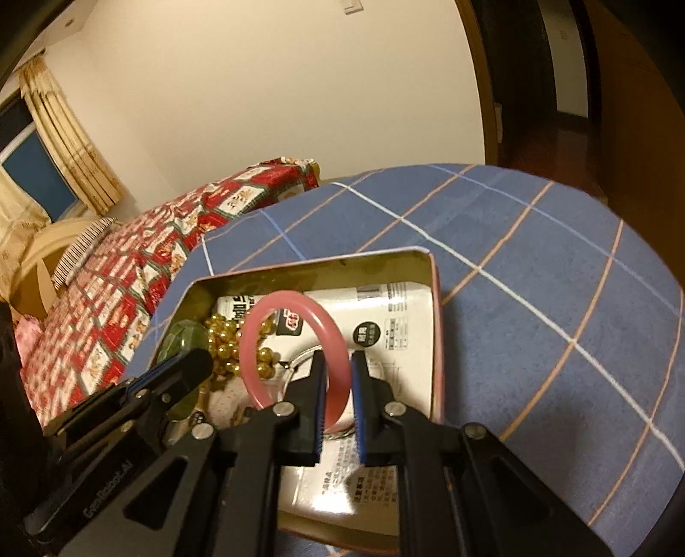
Q1. Depth of pixel x=225, y=360 from the viewer?
A1. about 7 inches

Q2. i need the depth for pixel x=528, y=130
A2. about 60 inches

Q3. Depth to pixel x=352, y=168, please.
A3. about 53 inches

Q4. how far is pixel x=256, y=142 from pixel x=301, y=313 in real life
A4. about 63 inches

